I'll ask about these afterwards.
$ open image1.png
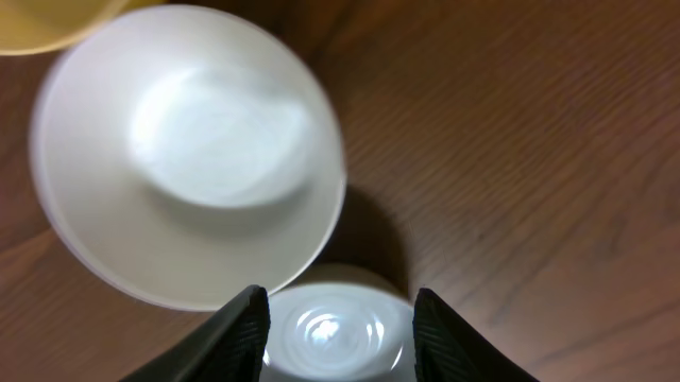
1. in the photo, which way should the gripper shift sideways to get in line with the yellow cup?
left
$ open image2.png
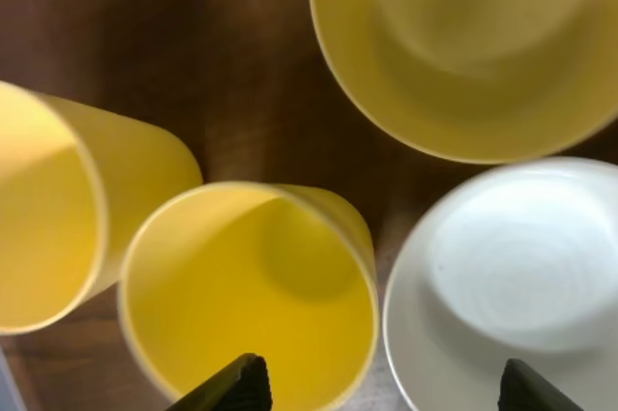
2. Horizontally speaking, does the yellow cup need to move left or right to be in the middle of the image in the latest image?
right
